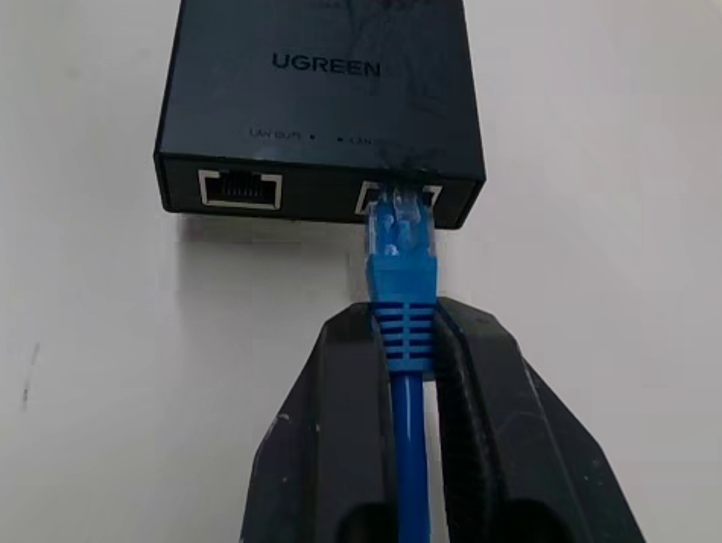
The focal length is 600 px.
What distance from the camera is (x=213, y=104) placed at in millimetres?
97

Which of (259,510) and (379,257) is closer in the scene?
(259,510)

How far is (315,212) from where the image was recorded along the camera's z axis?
0.108 meters

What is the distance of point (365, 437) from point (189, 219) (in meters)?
0.077

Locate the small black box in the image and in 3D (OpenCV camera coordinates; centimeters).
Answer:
(315, 95), at (-0.8, -3.0, 10.2)

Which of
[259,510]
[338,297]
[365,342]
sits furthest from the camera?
[338,297]

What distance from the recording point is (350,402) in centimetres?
6.8

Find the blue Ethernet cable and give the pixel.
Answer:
(402, 301)

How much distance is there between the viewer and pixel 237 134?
9.6cm

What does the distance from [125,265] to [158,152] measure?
0.035 m

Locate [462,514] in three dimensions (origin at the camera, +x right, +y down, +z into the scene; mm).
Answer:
(12, 28, 69)

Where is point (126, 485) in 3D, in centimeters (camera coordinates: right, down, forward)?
(-4.0, 3.7, 10.1)

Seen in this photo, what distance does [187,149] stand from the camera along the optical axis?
93 millimetres

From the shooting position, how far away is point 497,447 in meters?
0.063

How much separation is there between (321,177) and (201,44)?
0.032 meters

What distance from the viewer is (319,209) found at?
0.353ft

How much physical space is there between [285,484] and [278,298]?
6.5 cm

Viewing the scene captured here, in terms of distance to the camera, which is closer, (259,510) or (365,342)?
(259,510)

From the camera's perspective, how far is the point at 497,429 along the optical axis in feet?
0.215
